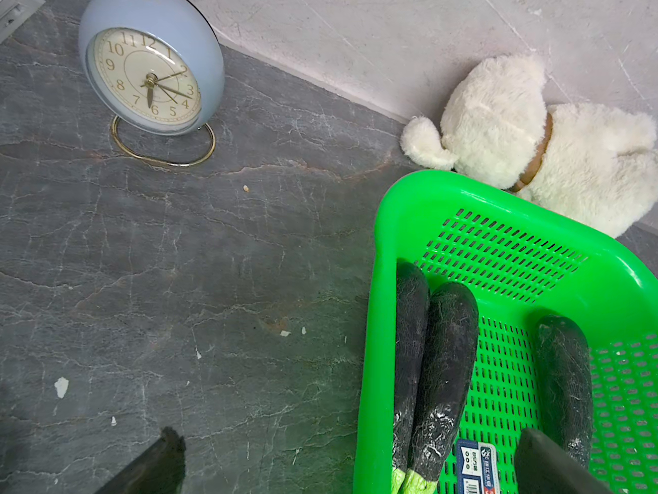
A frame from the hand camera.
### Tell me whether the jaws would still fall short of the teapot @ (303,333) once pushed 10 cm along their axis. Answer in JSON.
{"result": null}

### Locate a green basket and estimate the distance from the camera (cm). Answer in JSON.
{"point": [370, 340], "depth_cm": 16.9}

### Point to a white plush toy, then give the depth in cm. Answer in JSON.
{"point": [549, 141], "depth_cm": 35.6}

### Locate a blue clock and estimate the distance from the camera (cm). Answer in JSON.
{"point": [153, 63], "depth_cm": 22.5}

